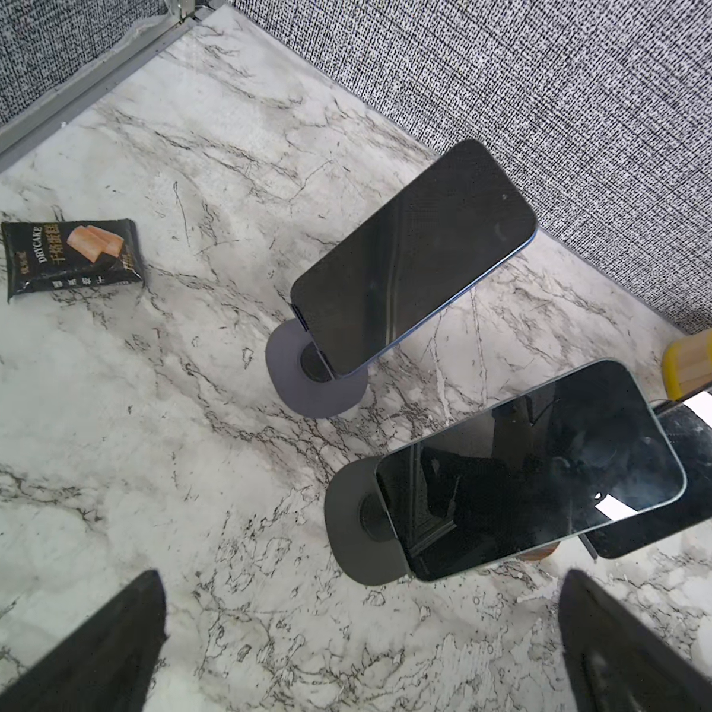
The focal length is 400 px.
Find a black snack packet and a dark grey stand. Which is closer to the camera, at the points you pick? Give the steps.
Black snack packet: pixel (60, 256), depth: about 25.3 cm
Dark grey stand: pixel (361, 535), depth: about 28.1 cm
Depths: 25.3 < 28.1
Closer: black snack packet
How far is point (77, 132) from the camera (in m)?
0.311
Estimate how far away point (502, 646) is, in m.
0.292
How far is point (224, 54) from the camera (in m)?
0.399
